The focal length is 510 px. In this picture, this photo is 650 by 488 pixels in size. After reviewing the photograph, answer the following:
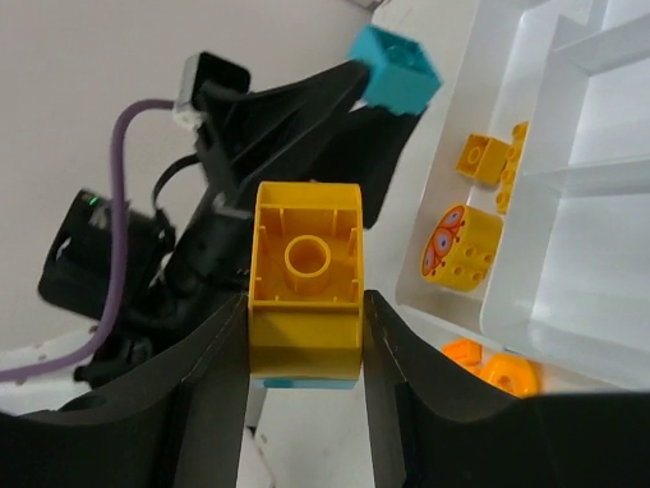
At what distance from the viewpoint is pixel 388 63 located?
0.209m

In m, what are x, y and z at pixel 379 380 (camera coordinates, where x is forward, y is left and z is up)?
(0.096, -0.010, -0.026)

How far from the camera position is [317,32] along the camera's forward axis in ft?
2.735

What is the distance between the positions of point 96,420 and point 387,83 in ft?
0.625

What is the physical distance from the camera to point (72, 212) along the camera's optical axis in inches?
11.23

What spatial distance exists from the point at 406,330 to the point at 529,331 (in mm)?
223

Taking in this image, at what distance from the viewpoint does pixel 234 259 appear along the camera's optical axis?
0.298m

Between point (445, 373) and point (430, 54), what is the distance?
20.92 inches

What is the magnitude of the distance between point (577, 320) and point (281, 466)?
45.6cm

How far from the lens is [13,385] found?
1.080 feet

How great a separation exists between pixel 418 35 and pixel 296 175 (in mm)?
446

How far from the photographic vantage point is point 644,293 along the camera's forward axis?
9.58 inches

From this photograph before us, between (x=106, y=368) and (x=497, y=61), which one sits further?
(x=497, y=61)

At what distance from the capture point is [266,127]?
0.838ft

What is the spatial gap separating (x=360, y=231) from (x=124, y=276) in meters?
0.199

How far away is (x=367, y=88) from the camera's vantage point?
0.218 metres

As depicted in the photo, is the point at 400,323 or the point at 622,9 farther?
the point at 622,9

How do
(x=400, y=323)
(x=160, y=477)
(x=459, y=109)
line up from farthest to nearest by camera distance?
(x=459, y=109) → (x=400, y=323) → (x=160, y=477)

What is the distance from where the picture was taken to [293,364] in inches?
5.50

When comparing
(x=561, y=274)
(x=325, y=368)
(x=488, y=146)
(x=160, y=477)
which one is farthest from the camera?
(x=488, y=146)

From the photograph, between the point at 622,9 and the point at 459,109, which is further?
the point at 459,109

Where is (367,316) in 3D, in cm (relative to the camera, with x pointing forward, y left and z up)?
(12.5, -1.0, -1.8)

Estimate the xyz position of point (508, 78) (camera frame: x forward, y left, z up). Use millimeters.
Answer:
(400, -147, 132)
